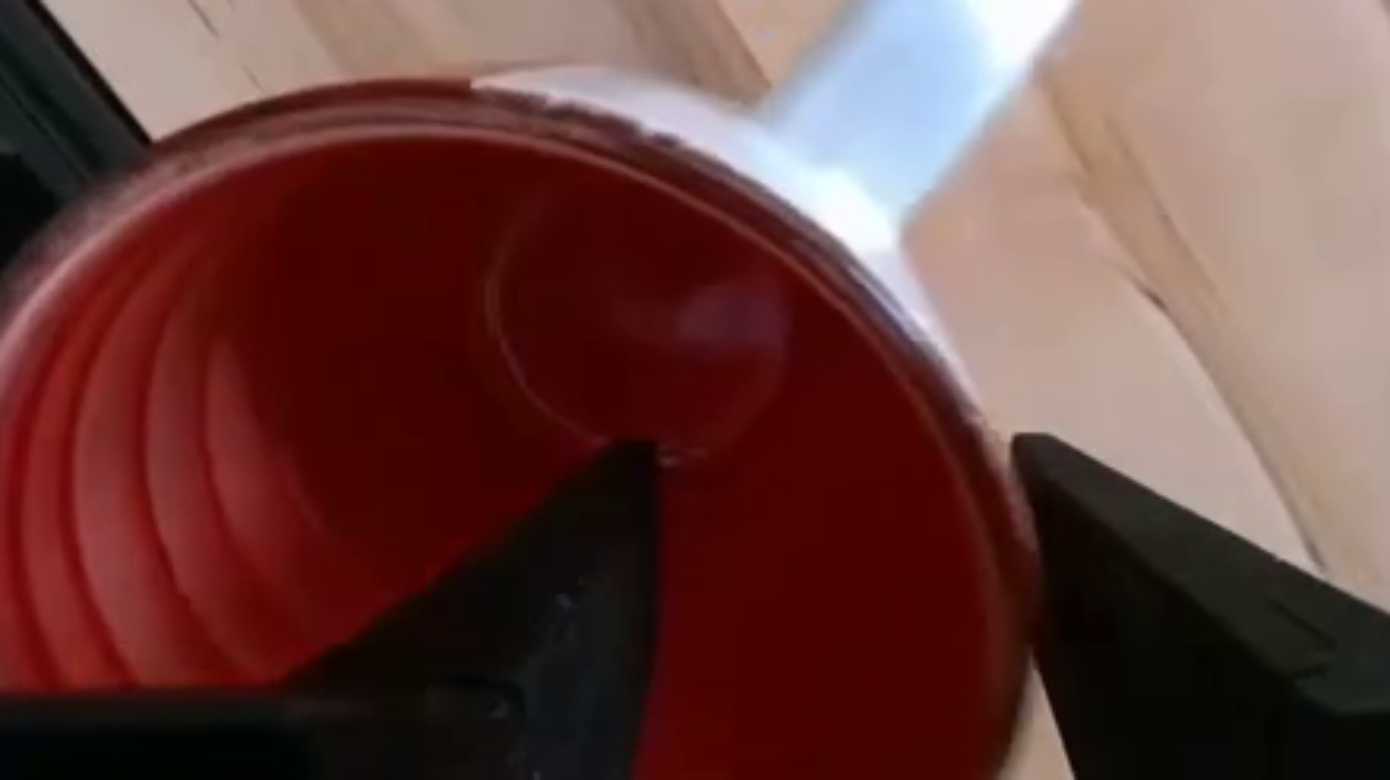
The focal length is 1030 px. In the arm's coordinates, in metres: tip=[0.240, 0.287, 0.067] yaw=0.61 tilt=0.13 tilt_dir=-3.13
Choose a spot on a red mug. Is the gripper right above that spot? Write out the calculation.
Red mug: pixel (447, 396)
Spot straight below the gripper: (852, 294)
Gap right in the image ≈ -0.055 m
Gap up in the image ≈ -0.004 m
Image right, in the arm's axes = (cos(yaw), sin(yaw)) = (cos(0.61), sin(0.61)) = (0.820, 0.573)
Image up, in the arm's axes = (-sin(yaw), cos(yaw)) = (-0.573, 0.820)
Move = gap right × image right + gap up × image up = -0.055 × (0.820, 0.573) + (-0.004) × (-0.573, 0.820) = (-0.043, -0.035) m
Target = tip + move = (0.240, 0.287) + (-0.043, -0.035) = (0.197, 0.252) m
Length of the move = √((-0.043)² + (-0.035)²) = 0.055 m
Lined up (within 0.02 m)? 0.055 ≥ 0.02, so no
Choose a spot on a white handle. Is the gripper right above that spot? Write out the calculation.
White handle: pixel (936, 4)
Spot straight below the gripper: (852, 294)
Gap right in the image ≈ 0.006 m
Gap up in the image ≈ 0.048 m
Image right, in the arm's axes = (cos(yaw), sin(yaw)) = (cos(0.61), sin(0.61)) = (0.820, 0.573)
Image up, in the arm's axes = (-sin(yaw), cos(yaw)) = (-0.573, 0.820)
Move = gap right × image right + gap up × image up = 0.006 × (0.820, 0.573) + 0.048 × (-0.573, 0.820) = (-0.023, 0.043) m
Target = tip + move = (0.240, 0.287) + (-0.023, 0.043) = (0.217, 0.330) m
Length of the move = √((-0.023)² + 0.043²) = 0.049 m
Lined up (within 0.02 m)? 0.049 ≥ 0.02, so no
